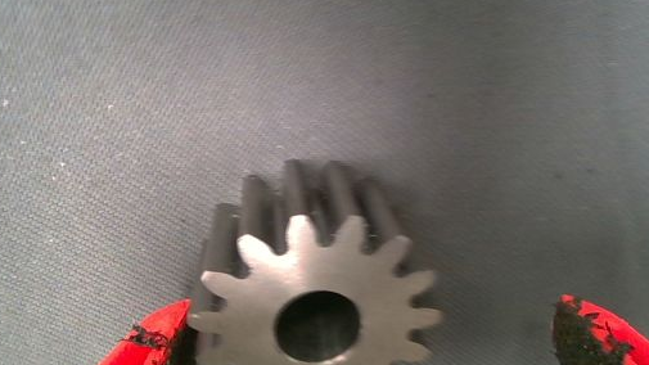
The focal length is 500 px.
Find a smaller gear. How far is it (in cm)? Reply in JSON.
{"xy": [311, 312], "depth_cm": 8.9}
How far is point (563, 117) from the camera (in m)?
0.101
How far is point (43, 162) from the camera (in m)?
0.090
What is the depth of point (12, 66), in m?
0.083
